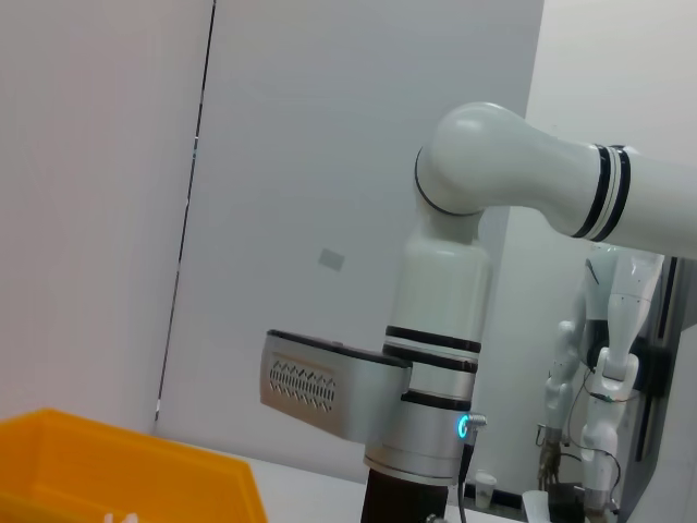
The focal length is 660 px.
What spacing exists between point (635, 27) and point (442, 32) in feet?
6.565

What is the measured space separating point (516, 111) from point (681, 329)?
1337 millimetres

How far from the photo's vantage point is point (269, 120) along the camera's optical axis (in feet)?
2.746

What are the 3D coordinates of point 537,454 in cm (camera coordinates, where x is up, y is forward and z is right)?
(-73.1, 256.6, 75.3)

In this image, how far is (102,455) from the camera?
513mm

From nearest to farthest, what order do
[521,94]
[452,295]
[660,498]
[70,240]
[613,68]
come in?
[452,295] → [70,240] → [521,94] → [660,498] → [613,68]

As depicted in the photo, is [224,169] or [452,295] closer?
[452,295]

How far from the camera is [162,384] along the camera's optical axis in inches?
34.12

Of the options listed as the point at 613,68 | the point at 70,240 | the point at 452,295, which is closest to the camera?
the point at 452,295

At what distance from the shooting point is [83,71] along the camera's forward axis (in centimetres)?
60.3

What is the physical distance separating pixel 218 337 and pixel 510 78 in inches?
18.84

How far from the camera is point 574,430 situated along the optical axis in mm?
2327

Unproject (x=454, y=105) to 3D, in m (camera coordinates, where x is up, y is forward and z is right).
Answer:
(0.192, 0.800, 0.136)

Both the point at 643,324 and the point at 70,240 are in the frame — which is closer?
the point at 70,240

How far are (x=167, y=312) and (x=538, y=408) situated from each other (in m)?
2.040

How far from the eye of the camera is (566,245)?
8.325 ft

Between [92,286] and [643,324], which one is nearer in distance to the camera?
[92,286]

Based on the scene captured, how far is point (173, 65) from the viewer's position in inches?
30.05

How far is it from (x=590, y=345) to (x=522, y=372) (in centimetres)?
55.8

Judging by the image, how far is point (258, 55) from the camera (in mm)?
838

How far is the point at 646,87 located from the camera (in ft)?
8.059

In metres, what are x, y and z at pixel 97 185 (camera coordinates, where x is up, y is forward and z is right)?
(0.077, 0.654, -0.238)

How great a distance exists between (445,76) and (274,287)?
13.05 inches
